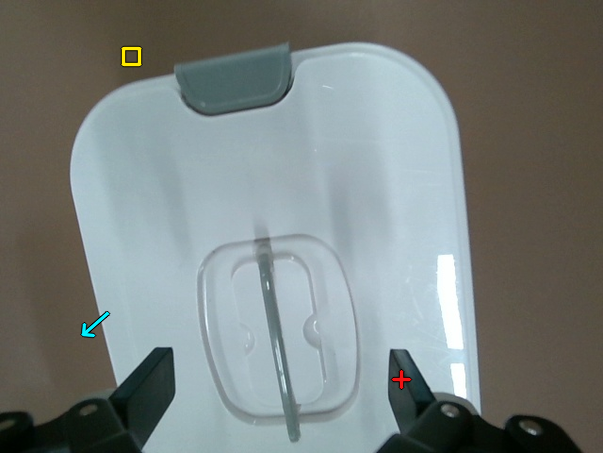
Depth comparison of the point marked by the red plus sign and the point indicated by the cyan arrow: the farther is the point indicated by the cyan arrow.
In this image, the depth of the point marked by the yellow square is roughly 350 millimeters.
